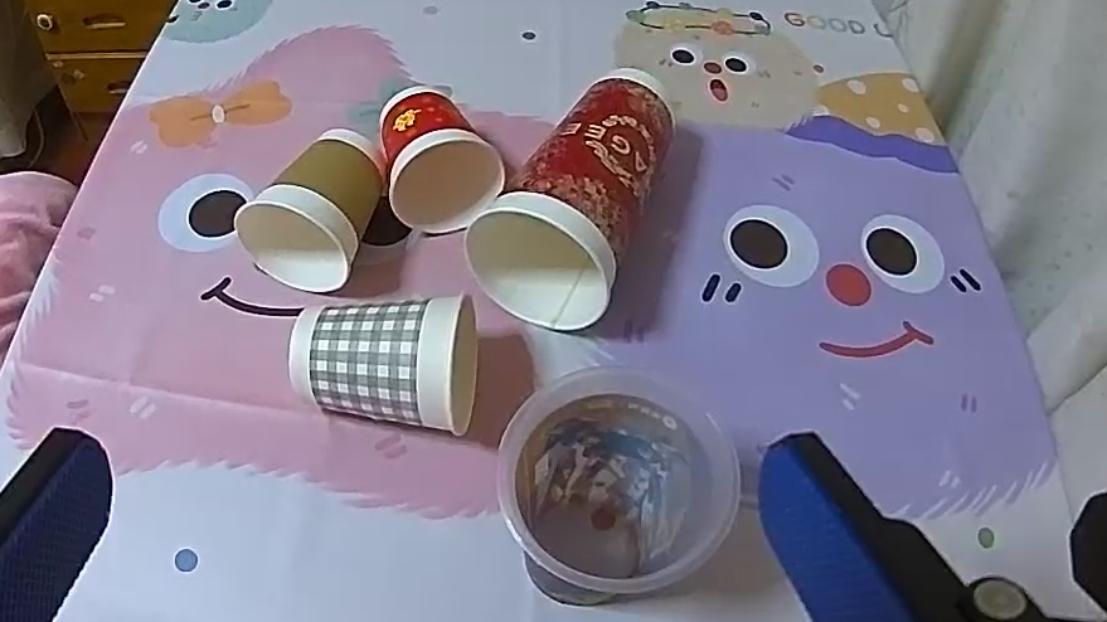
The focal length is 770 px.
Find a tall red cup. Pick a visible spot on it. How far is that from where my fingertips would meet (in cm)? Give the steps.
Where the fingertips would meet: at (451, 400), depth ≈ 13.1 cm
Tall red cup: at (574, 204), depth ≈ 49.8 cm
Forward = object depth - fingertip depth = 49.8 - 13.1 = 36.7 cm
Right of the fingertips ≈ 8.0 cm
Down from the fingertips ≈ -3.1 cm
Total distance = sqrt(forward^2 + right^2 + down^2) = sqrt(36.7^2 + 8.0^2 + (-3.1)^2) = 37.7 cm
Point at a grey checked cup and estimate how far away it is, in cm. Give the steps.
Location: (386, 368)
Opposite edges: (384, 301), (384, 423)
Size in pixels = 423 - 301 = 122 px
Actual size ≈ 7.7 cm
Depth = focal length * actual size / size in pixels = 770 * 7.7 / 122 = 48.6 cm
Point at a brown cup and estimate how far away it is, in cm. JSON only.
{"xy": [310, 210], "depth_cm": 52.9}
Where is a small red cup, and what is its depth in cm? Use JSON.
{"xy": [436, 160], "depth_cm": 54.6}
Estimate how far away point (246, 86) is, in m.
0.770
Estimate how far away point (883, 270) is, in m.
0.595
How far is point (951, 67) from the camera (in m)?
0.708
